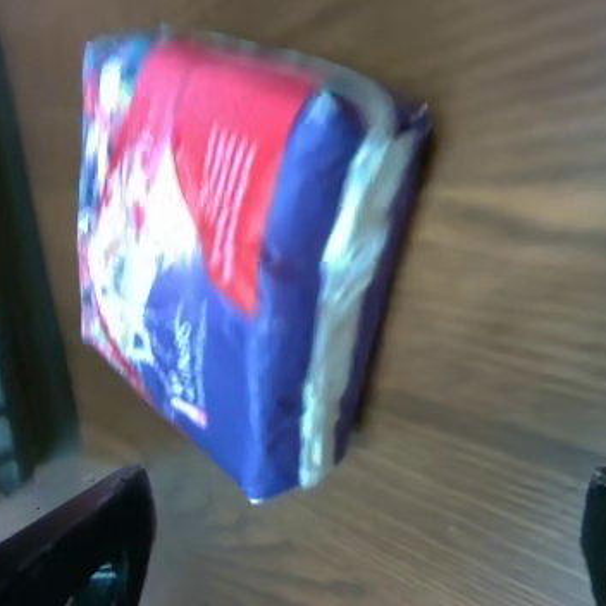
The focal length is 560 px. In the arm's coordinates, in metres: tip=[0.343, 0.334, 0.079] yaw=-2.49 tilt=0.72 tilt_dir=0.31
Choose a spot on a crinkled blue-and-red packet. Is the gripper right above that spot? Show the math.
Crinkled blue-and-red packet: pixel (253, 147)
Going straight down, the gripper lands at: (560, 367)
Error right in the image ≈ -0.063 m
Error up in the image ≈ 0.061 m
Image right, in the arm's axes = (cos(yaw), sin(yaw)) = (cos(-2.49), sin(-2.49)) = (-0.795, -0.606)
Image up, in the arm's axes = (-sin(yaw), cos(yaw)) = (0.606, -0.795)
Move = error right × image right + error up × image up = -0.063 × (-0.795, -0.606) + 0.061 × (0.606, -0.795) = (0.087, -0.010) m
Goal = tip + move = (0.343, 0.334) + (0.087, -0.010) = (0.430, 0.324) m
Length of the move = √(0.087² + (-0.010)²) = 0.088 m
Lined up (within 0.02 m)? 0.088 ≥ 0.02, so no
